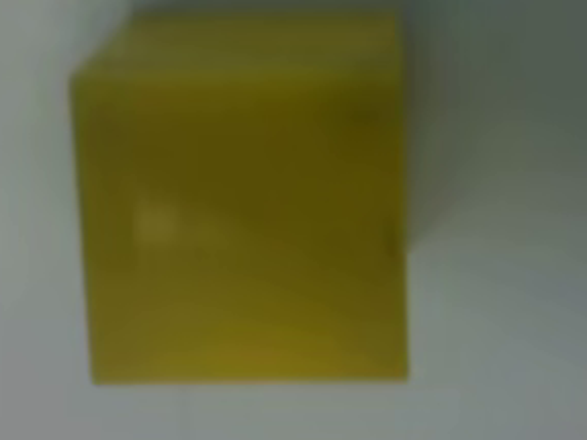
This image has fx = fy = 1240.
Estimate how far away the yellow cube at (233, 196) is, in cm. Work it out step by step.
Physical span ≈ 3.8 cm
Edge pixels: (80, 199), (405, 194)
Span in pixels = √((405 − 80)² + (199 − 194)²) = 325 px
Depth = focal length × physical span ÷ span in pixels = 1240 × 3.8 ÷ 325 = 14.5 cm
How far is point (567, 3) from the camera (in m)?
0.17
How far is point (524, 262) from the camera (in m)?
0.17
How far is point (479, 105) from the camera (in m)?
0.17
